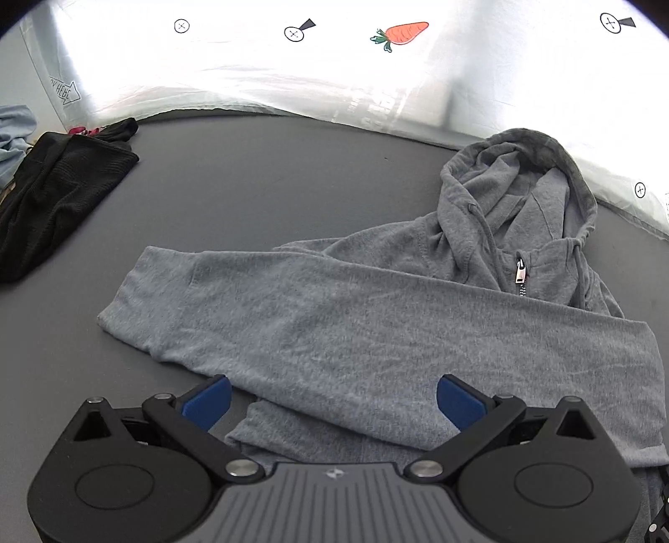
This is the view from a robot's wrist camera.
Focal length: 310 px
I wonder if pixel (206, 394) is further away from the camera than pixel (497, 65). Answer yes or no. no
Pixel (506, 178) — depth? 29.3 centimeters
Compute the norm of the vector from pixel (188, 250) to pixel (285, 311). 12.9 centimeters
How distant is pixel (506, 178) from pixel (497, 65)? 15.3 centimeters
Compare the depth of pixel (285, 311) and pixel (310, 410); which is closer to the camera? pixel (310, 410)
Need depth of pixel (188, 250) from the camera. 26.8 centimeters
